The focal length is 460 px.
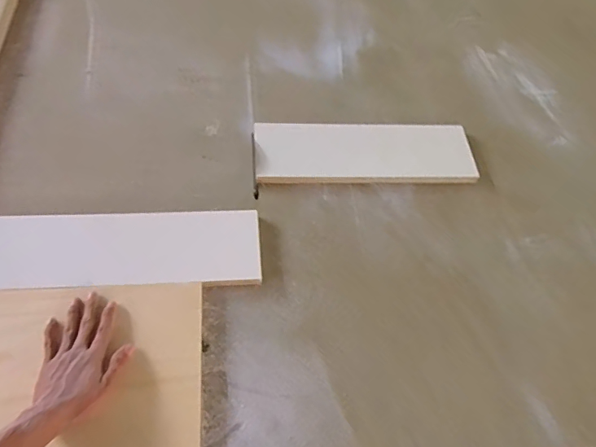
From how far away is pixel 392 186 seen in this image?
85.2 centimetres

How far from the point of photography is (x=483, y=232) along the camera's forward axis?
80.6cm

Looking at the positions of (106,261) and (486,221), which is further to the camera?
(486,221)

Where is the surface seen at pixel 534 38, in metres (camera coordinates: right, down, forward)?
(0.548, -0.426, 1.098)

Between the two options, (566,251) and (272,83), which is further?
(272,83)

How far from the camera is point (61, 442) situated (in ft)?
1.737

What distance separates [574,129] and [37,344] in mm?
1040

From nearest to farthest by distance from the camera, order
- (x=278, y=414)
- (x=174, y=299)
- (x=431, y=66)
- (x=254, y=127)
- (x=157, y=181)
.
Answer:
1. (x=278, y=414)
2. (x=174, y=299)
3. (x=157, y=181)
4. (x=254, y=127)
5. (x=431, y=66)

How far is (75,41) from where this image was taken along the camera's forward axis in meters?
0.963

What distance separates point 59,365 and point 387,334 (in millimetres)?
455

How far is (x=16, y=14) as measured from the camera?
97.7 cm

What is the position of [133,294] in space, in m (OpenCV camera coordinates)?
(-0.245, 0.106, 0.673)

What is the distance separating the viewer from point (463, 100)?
95.4cm

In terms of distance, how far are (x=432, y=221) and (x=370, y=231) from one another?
0.116 meters

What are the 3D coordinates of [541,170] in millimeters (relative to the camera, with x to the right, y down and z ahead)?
(468, -100, 896)

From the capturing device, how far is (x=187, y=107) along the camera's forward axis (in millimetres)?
890

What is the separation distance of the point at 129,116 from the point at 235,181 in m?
0.248

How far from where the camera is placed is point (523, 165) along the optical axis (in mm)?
895

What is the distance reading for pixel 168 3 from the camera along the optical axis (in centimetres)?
104.7

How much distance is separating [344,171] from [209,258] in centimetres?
30.5

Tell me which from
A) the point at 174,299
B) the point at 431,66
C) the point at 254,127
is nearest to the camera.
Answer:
the point at 174,299

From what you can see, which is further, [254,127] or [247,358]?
[254,127]

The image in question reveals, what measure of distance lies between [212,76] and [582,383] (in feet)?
2.757
